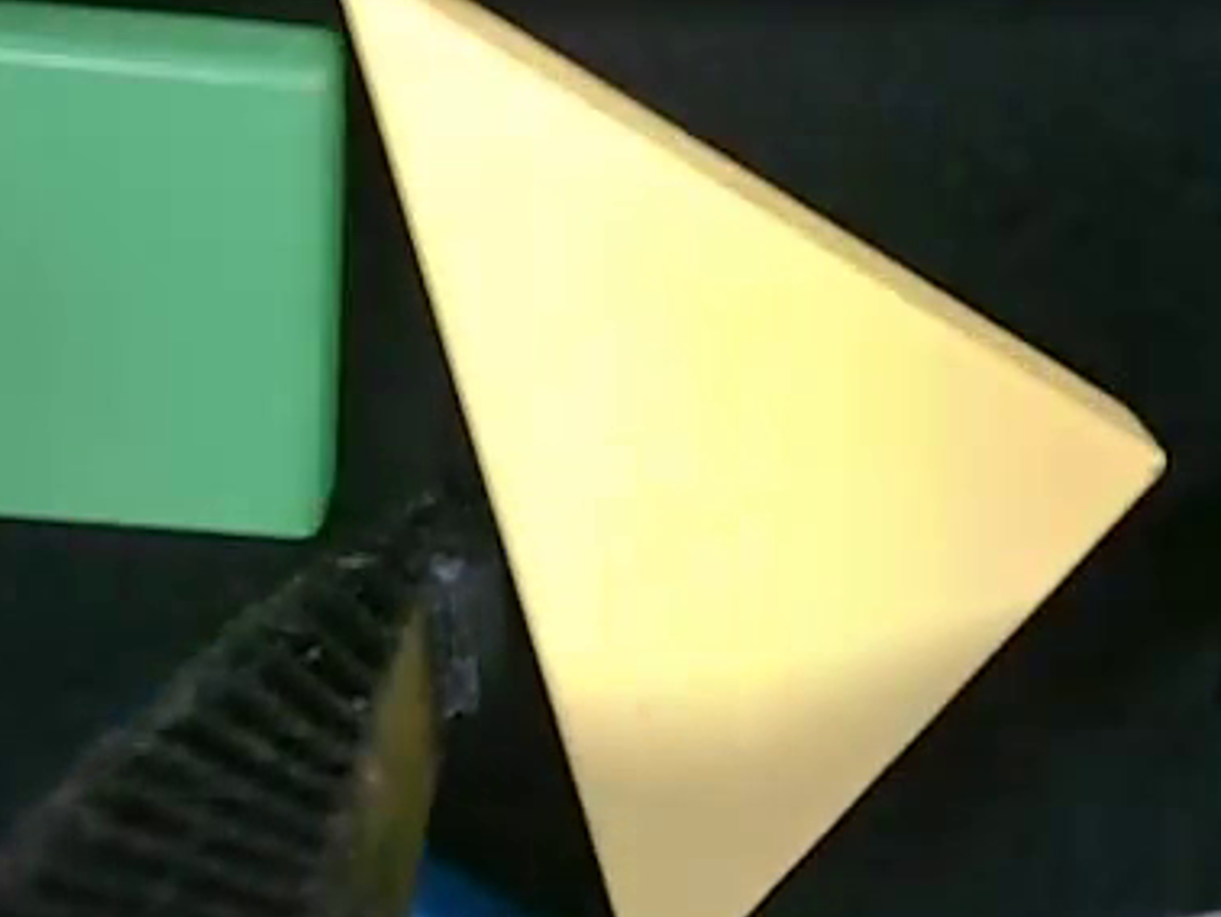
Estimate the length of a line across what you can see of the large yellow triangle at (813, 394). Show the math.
Real size: about 4.1 cm
Opposite edges: (490, 491), (1013, 335)
Size in the image = sqrt((1013 - 490)^2 + (491 - 335)^2) = 546 px
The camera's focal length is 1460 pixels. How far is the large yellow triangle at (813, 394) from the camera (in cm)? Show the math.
Distance = focal length * real size / size in the image = 1460 * 4.1 / 546 = 11.0 cm
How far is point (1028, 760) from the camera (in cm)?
13.4
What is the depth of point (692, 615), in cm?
11.3
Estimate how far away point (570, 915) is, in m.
0.137
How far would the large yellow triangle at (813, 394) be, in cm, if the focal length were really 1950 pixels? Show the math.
Distance = focal length * real size / size in the image = 1950 * 4.1 / 546 = 14.6 cm
